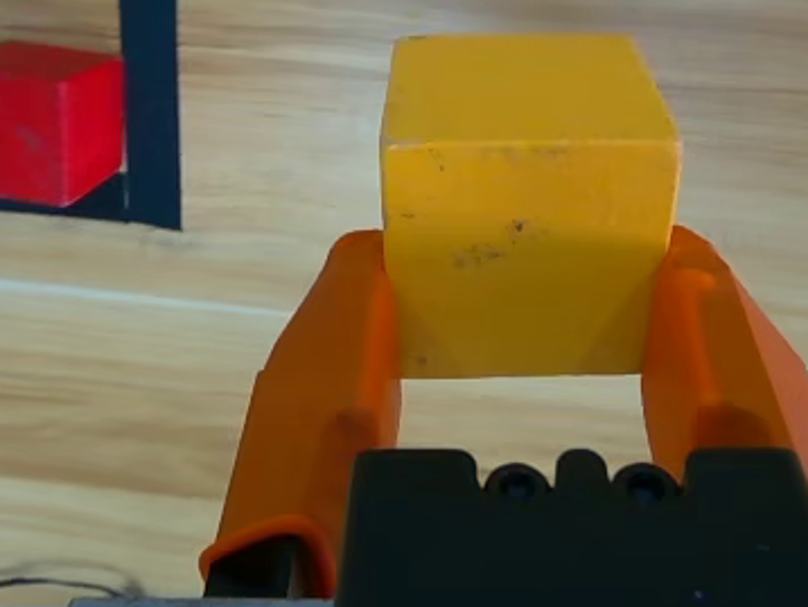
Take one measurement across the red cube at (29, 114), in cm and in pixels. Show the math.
Actual span ≈ 5.3 cm
Opposite edges: (29, 44), (29, 204)
Apparent span = 204 − 44 = 160 px
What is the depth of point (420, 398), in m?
0.336
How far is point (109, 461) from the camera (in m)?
0.355
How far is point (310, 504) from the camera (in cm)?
9.0
